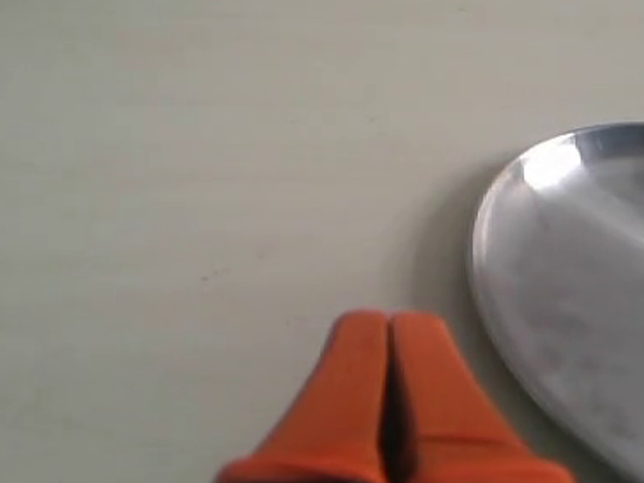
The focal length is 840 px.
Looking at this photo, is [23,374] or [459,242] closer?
[23,374]

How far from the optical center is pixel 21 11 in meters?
0.560

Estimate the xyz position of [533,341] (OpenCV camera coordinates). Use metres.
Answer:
(0.087, 0.041, 0.346)

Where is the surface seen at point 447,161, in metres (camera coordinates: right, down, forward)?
(0.068, -0.043, 0.452)

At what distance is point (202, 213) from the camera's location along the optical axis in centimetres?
41.1

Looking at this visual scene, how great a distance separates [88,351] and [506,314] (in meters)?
0.169

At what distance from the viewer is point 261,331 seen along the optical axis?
354 millimetres

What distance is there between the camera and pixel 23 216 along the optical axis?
0.405 metres

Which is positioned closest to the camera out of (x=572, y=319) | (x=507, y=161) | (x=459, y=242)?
(x=572, y=319)

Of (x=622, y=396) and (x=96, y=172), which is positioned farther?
(x=96, y=172)

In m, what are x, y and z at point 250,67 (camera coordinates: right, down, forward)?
(-0.044, -0.108, 0.521)

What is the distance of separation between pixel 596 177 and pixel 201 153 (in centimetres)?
20.9

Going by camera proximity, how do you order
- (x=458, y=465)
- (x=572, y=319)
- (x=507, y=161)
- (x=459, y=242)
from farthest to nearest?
(x=507, y=161) > (x=459, y=242) > (x=572, y=319) > (x=458, y=465)

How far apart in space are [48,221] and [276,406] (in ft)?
0.495

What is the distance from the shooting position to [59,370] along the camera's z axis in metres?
0.338

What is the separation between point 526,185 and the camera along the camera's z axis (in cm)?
42.2

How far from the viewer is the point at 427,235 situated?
15.93 inches

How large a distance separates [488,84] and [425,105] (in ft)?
0.169

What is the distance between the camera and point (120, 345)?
1.142ft

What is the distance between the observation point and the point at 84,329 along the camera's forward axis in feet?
1.158

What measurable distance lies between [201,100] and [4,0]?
180mm

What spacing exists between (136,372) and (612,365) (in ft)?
0.616

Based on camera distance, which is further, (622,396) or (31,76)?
(31,76)
